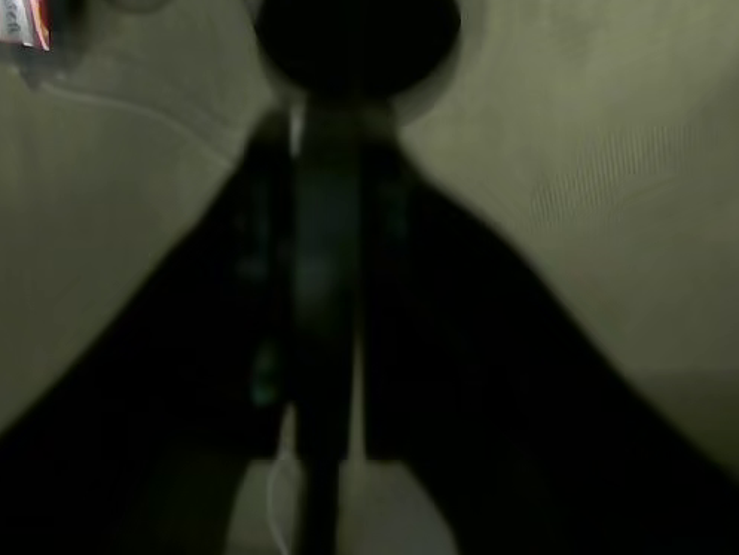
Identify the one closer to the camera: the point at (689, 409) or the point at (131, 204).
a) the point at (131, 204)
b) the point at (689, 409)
a
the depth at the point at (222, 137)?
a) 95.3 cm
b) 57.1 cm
a
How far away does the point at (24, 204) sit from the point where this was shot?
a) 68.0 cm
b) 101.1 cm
b
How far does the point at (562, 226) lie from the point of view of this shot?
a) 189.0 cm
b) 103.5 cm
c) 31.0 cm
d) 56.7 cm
b
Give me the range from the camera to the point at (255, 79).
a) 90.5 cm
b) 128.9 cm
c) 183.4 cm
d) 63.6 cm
a
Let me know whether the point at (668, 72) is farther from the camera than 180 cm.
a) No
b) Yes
a
